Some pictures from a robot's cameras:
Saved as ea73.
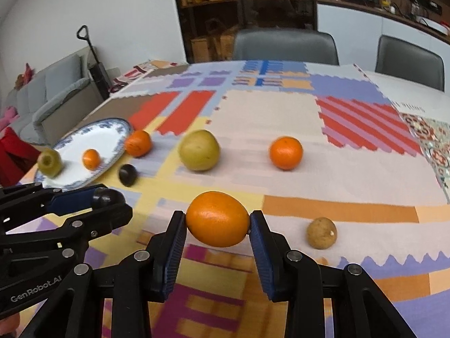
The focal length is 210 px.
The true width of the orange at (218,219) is 3.6 cm.
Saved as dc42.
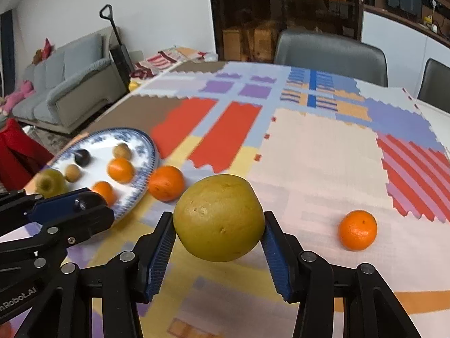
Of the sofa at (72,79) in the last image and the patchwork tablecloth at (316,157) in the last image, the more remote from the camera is the sofa.
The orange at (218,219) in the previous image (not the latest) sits 10.3 cm from the camera.
